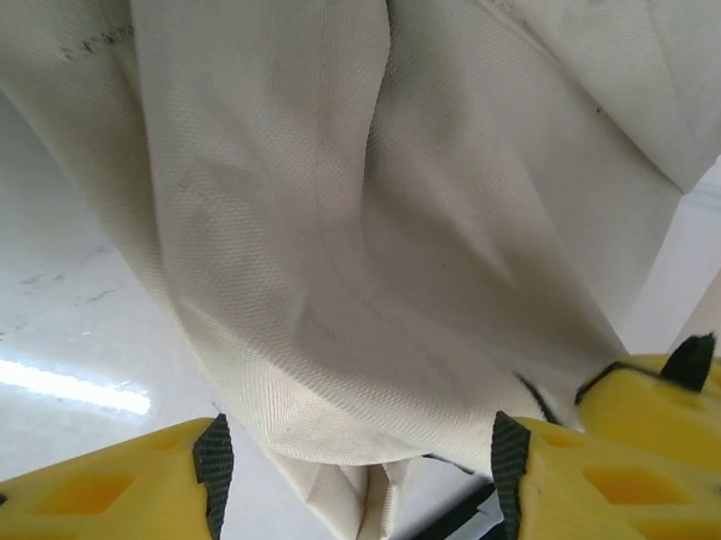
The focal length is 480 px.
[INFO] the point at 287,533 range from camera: 23.6 cm.
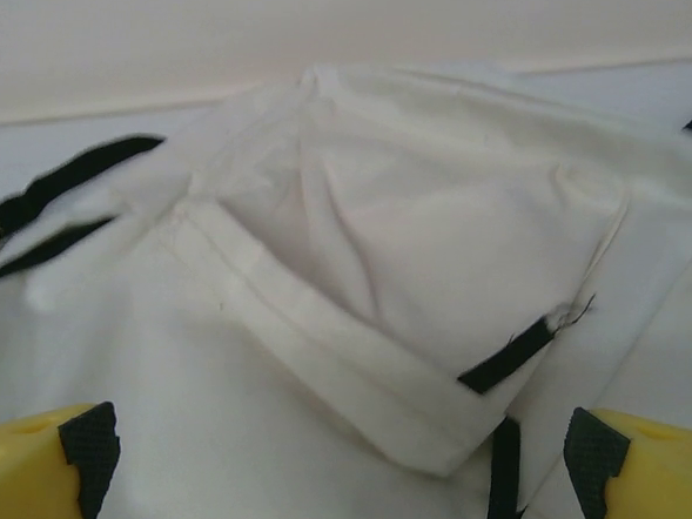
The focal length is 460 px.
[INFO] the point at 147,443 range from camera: 20.4 cm.
